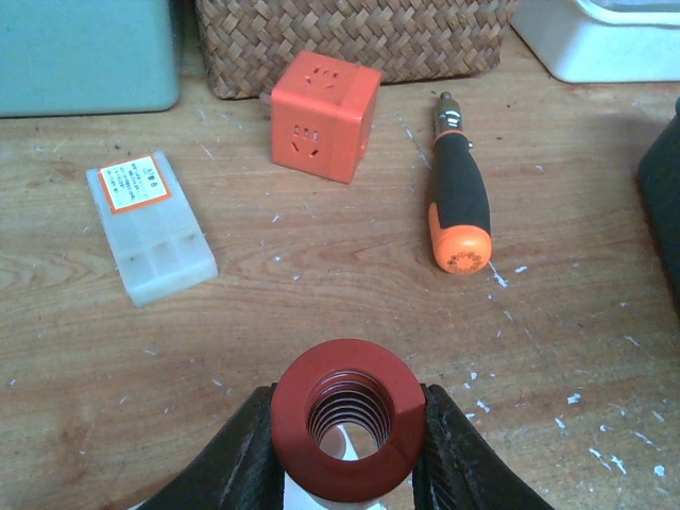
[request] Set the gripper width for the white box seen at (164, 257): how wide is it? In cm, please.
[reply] The real-world width of the white box seen at (164, 257) is close to 4.7 cm.
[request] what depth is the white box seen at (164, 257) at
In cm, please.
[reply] Looking through the camera, the white box seen at (164, 257) is about 22.4 cm away.
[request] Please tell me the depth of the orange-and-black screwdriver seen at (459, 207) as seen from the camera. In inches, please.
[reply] The estimated depth of the orange-and-black screwdriver seen at (459, 207) from the camera is 9.7 in.
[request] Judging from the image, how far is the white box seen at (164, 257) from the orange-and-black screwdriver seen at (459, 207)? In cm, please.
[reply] The straight-line distance between the white box seen at (164, 257) and the orange-and-black screwdriver seen at (459, 207) is 17.0 cm.
